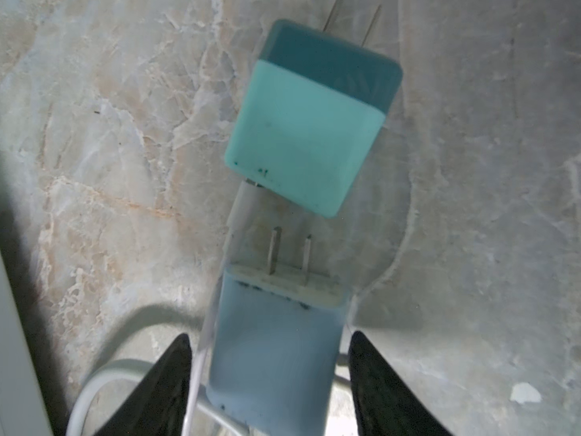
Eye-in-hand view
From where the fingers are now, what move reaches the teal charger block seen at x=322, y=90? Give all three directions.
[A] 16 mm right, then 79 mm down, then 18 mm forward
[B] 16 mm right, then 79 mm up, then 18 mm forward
[B]
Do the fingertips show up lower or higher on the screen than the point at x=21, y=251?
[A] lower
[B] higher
[A]
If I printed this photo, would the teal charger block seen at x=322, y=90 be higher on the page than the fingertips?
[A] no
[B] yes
[B]
